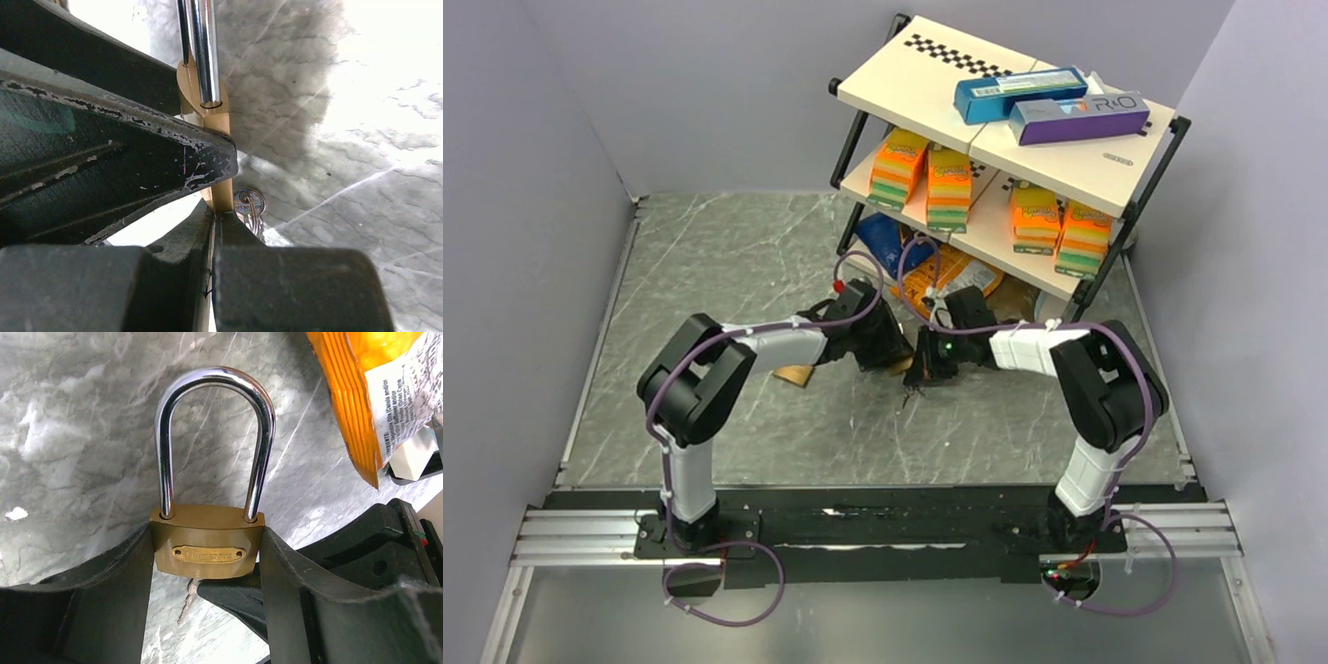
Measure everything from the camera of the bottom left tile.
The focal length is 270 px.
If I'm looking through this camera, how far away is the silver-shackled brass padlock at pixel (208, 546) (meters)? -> 0.135 m
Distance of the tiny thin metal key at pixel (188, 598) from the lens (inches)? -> 7.8 in
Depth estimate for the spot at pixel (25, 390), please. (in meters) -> 0.094 m
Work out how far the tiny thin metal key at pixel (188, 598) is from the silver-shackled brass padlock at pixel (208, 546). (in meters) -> 0.081 m
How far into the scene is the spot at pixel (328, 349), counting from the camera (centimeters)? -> 11.7 cm
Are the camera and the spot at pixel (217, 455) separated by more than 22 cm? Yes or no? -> No
